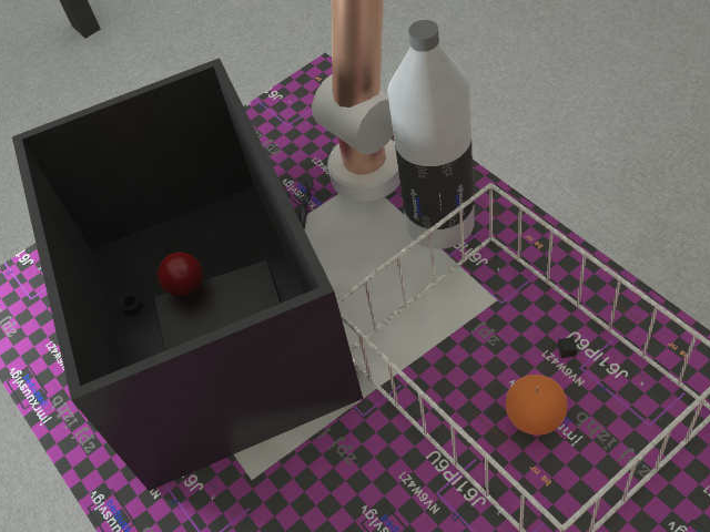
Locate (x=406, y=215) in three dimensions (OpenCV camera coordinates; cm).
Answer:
(6.4, -6.3, 109.0)

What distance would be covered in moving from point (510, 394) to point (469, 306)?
0.506 feet

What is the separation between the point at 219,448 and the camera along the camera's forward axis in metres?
0.950

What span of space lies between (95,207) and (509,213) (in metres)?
0.535

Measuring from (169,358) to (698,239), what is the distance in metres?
1.727

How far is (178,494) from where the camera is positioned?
954 mm

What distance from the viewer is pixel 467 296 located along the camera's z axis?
1055 millimetres

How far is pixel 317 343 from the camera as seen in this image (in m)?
0.871

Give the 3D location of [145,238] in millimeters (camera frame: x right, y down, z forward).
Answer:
(-284, -37, 1174)

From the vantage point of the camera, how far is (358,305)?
1.068 meters

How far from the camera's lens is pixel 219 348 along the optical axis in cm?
81.3

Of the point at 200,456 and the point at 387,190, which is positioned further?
the point at 387,190

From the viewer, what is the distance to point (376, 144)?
109.2 centimetres

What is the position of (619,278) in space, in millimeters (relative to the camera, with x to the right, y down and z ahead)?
(276, 13, 915)

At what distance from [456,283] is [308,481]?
0.302m

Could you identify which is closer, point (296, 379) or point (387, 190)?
point (296, 379)

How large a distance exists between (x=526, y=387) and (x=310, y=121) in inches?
21.62

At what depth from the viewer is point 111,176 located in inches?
43.07

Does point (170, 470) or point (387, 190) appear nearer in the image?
point (170, 470)

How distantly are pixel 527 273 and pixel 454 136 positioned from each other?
0.214 meters

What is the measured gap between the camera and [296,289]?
1091 mm
